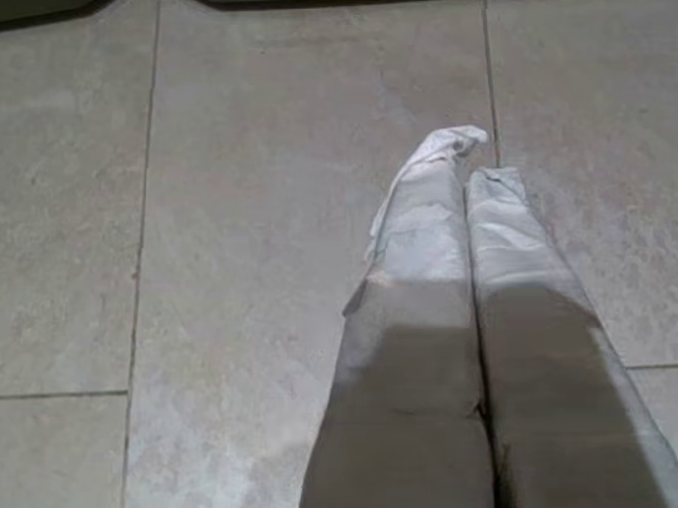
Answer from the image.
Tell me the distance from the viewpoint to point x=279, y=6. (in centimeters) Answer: 86.7
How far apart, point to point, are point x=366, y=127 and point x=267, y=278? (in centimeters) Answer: 18.3
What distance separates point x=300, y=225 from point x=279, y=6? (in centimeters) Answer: 25.2
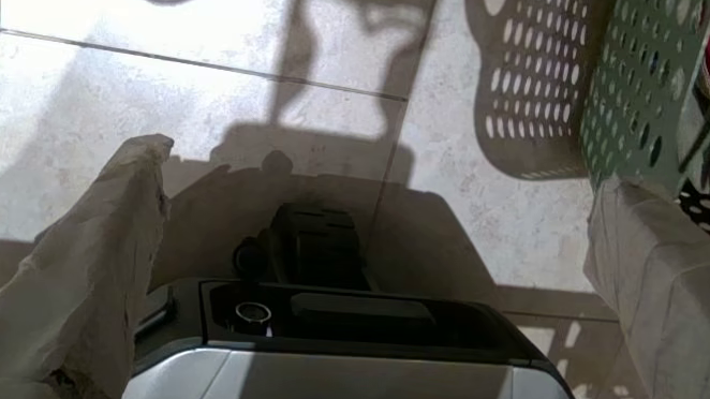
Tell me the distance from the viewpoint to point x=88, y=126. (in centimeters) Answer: 59.3
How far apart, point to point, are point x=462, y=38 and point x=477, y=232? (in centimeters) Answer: 19.6
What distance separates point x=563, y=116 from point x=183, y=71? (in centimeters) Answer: 36.7
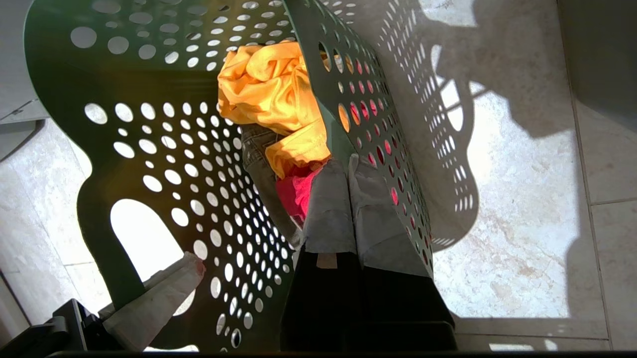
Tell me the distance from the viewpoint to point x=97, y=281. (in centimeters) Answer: 94.3
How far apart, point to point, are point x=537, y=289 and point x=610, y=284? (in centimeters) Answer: 7.5
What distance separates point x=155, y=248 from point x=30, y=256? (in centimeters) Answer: 62.6
